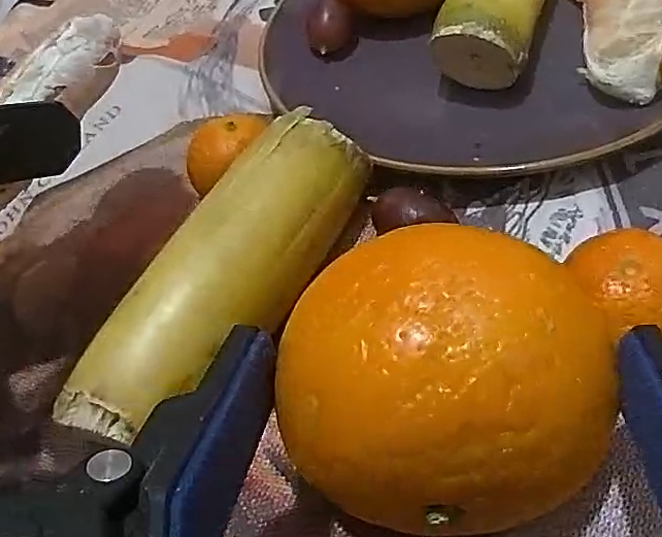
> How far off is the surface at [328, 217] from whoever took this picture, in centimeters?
Relative to the camera, the surface at [328, 217] sits at a depth of 17.7 cm.
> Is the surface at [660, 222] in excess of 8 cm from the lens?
yes
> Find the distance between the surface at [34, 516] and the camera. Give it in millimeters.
Measured from the camera, the surface at [34, 516] is 76 mm away.
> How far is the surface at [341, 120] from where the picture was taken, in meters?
From where the picture was taken, the surface at [341, 120] is about 0.226 m away.
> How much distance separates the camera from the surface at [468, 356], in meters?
From the lens, the surface at [468, 356] is about 0.097 m away.
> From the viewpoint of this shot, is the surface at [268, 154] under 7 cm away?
no
